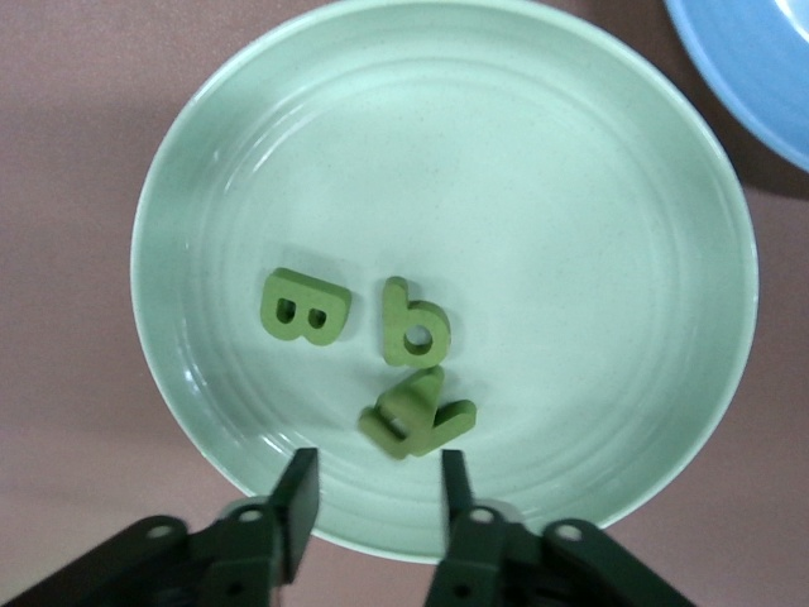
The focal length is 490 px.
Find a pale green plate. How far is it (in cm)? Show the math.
Position in the image: (226, 151)
Edges: (132, 282), (757, 282)
Apparent span = 757 - 132 = 625 px
Physical span ~ 19.1 cm
Depth = focal length * physical span / apparent span = 490 * 19.1 / 625 = 15.0 cm
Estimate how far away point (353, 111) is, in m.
0.154
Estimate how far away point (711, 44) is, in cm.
12.0
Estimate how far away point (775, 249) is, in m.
0.160
